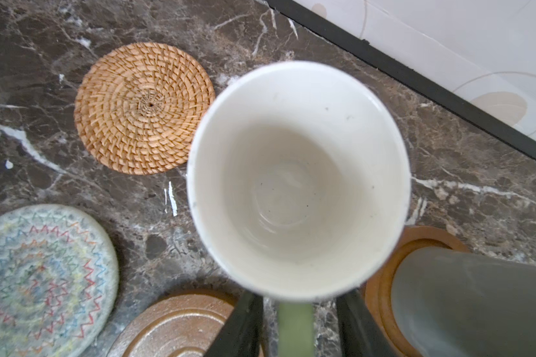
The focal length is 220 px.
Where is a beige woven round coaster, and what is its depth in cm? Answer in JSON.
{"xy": [145, 92], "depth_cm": 17.9}
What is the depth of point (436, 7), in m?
0.191
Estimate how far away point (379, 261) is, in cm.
7.8
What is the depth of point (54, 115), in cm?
17.2
